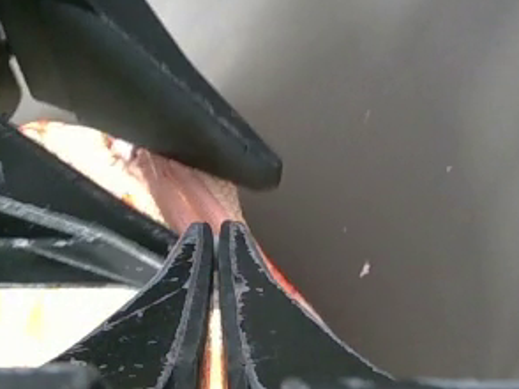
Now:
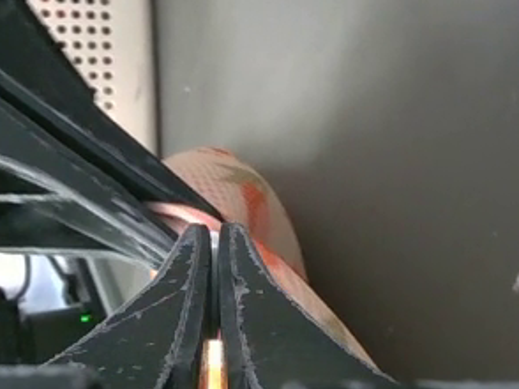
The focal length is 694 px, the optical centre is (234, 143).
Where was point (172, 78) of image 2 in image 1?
out of view
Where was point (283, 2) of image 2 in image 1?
hidden
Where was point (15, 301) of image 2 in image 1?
out of view
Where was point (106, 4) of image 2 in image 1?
out of view
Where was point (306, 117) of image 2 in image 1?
hidden
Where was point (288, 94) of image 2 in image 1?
hidden
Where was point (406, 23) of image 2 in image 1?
[263, 39]
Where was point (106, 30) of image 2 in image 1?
out of view
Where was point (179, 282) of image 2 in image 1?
on the gripper
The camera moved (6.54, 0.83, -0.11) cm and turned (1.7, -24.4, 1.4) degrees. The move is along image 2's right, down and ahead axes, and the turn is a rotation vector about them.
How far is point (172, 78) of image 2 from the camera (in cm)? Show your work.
In image 1: out of view, so can't triangulate
Depth ≈ 47.8 cm
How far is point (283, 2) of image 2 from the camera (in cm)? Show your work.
In image 1: hidden, so can't triangulate
Depth ≈ 34.4 cm
